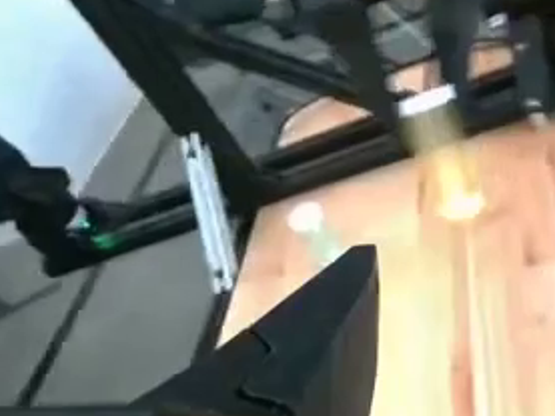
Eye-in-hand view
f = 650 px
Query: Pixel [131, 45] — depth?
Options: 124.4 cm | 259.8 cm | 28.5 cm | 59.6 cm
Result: 59.6 cm
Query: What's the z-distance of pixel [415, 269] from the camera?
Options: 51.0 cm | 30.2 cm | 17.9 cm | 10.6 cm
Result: 51.0 cm
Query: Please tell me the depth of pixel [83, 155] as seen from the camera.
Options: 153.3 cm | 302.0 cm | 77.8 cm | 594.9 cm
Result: 302.0 cm
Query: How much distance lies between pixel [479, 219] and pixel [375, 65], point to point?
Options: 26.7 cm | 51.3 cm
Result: 26.7 cm
